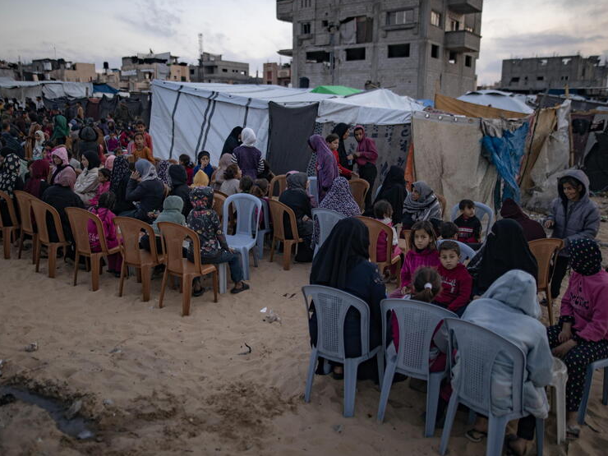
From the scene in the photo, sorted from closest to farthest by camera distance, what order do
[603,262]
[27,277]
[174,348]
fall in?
[174,348] < [27,277] < [603,262]

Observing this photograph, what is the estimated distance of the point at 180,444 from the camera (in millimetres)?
2811

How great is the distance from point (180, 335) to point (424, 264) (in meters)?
2.40

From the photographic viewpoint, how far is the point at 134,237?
16.1 feet

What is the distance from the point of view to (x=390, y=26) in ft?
109

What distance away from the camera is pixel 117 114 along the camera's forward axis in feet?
71.8

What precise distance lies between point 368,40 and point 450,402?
118ft

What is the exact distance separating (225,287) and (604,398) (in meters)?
3.83

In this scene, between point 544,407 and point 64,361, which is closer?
point 544,407

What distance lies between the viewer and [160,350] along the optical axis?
13.0ft

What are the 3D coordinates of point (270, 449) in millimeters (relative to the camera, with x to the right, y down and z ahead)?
(-213, 1415, 2815)

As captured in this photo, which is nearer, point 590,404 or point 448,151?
point 590,404

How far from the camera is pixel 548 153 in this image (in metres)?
10.5

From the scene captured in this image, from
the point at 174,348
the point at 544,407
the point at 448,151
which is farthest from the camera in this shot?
the point at 448,151

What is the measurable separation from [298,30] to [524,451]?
39988 mm

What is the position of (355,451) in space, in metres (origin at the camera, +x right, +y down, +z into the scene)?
(0.33, 1.42, 2.79)

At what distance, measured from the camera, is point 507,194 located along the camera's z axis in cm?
844

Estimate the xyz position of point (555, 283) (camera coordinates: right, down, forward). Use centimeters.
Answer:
(290, 63, 508)

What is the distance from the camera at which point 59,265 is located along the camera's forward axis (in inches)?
240

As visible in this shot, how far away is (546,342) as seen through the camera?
249cm

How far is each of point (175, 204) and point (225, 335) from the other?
1.65 meters

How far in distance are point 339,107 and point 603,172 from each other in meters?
8.66
